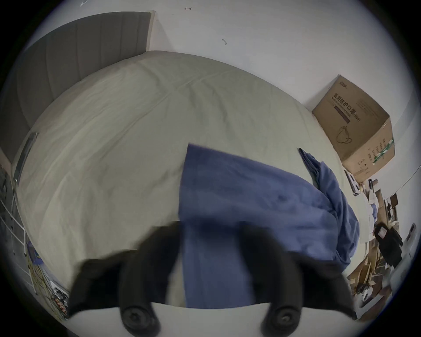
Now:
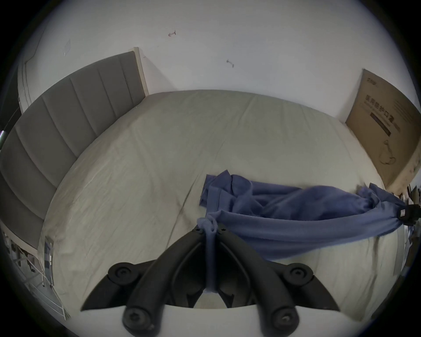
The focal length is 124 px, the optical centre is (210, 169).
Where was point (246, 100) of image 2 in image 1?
[230, 68]
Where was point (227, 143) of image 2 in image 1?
[211, 78]
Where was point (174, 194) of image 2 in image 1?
[174, 87]
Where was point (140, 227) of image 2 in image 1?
[145, 96]
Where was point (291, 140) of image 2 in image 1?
[256, 92]
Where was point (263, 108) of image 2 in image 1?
[241, 75]
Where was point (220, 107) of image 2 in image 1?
[209, 65]
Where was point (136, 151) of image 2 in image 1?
[145, 71]
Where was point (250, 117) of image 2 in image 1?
[230, 75]
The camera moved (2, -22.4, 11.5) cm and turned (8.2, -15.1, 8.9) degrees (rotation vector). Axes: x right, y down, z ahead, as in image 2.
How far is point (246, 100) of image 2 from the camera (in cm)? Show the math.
Match in image 1: (230, 68)
Lens distortion: too large to triangulate
Depth by eye ~ 52.7 cm
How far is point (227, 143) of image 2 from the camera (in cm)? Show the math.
Match in image 1: (211, 78)
Lens distortion: too large to triangulate
Depth by eye ~ 32.0 cm
